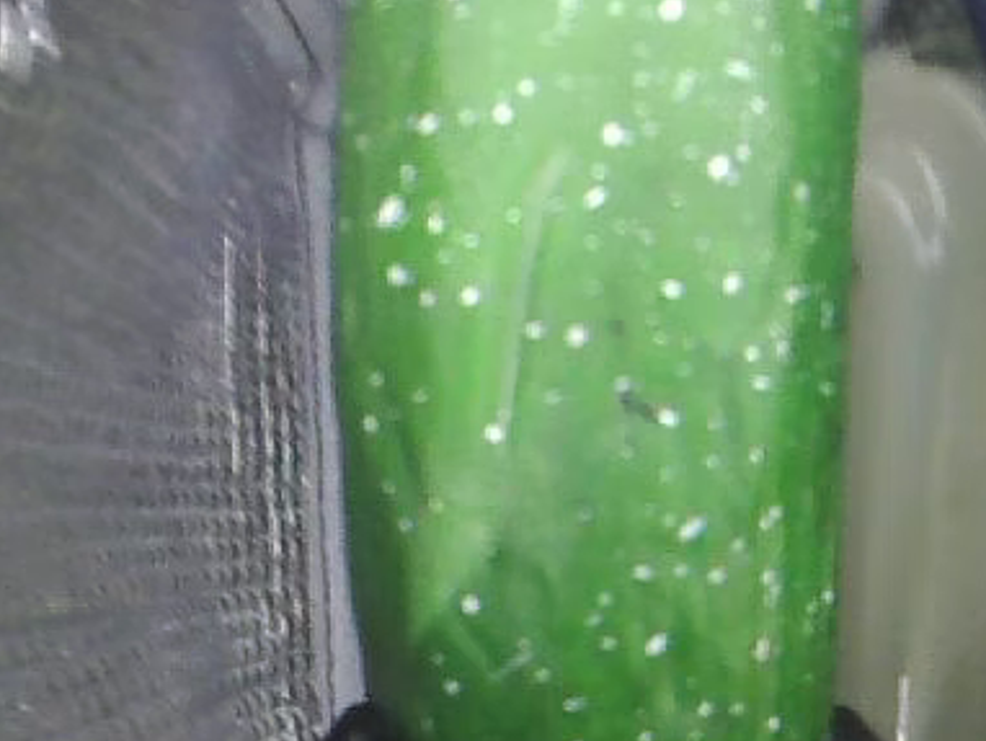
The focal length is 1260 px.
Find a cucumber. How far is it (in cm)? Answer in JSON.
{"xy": [600, 140], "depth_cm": 8.7}
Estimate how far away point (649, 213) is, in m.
0.088
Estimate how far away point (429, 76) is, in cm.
8.8
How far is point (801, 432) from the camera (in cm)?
9.5
